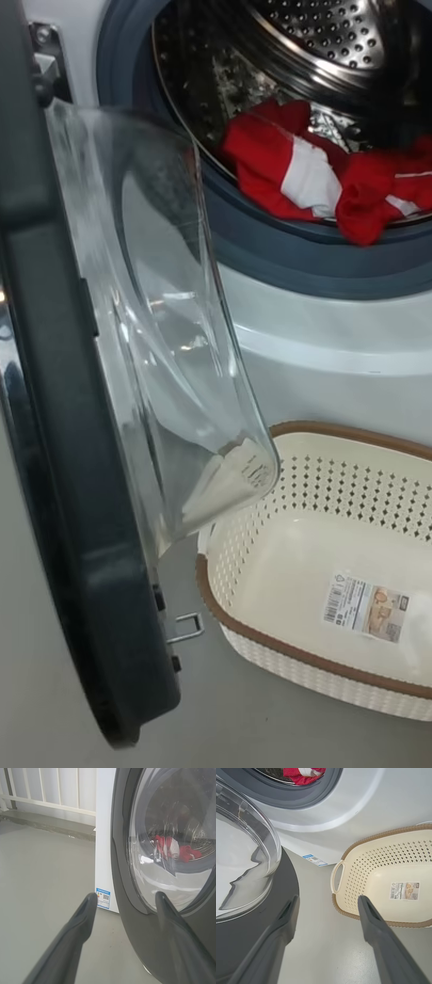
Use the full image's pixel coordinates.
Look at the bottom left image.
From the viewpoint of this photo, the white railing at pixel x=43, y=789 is 59.1 in away.
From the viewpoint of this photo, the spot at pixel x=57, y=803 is 60.6 in away.
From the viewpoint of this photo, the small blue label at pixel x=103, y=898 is 27.2 in away.
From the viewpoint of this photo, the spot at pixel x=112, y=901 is 26.5 in away.
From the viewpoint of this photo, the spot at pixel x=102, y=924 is 26.8 in away.
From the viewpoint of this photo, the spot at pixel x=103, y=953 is 22.1 in away.
